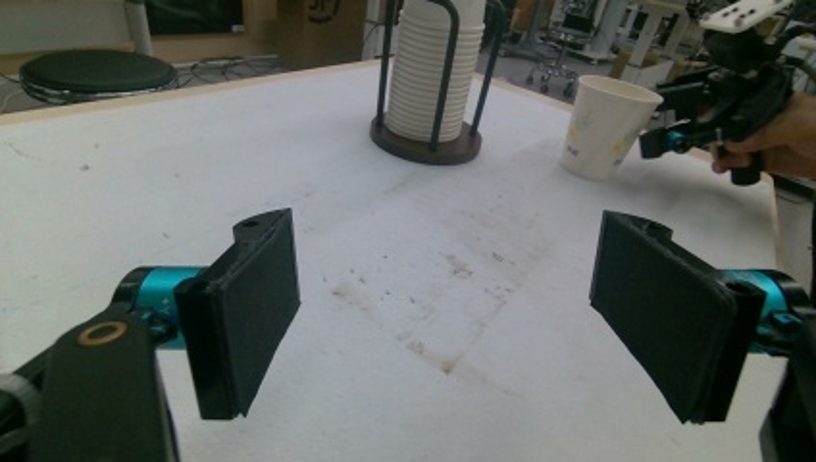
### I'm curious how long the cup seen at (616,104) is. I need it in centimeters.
My estimate is 9.5 cm.

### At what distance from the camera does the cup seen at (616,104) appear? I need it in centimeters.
Roughly 35.2 cm.

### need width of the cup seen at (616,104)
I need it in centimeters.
Probably around 5.8 cm.

